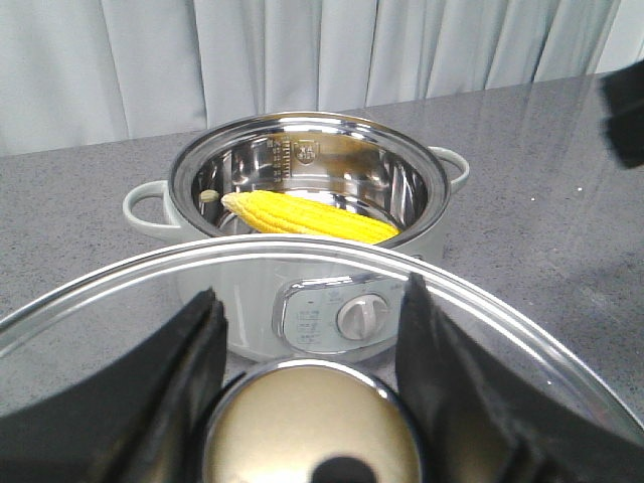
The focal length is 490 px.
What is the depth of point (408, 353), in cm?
11.6
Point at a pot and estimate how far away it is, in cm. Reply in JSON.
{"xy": [349, 163], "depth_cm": 51.6}
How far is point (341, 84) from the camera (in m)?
0.83
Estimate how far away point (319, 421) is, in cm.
9.4
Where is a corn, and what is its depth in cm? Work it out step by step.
Position in the image: (272, 211)
Endpoints: (227, 207), (389, 224)
Size in pixels = √((389 − 227)² + (224 − 207)²) = 163 px
Physical size ≈ 15.6 cm
Depth = focal length × physical size / size in pixels = 490 × 15.6 / 163 = 46.9 cm
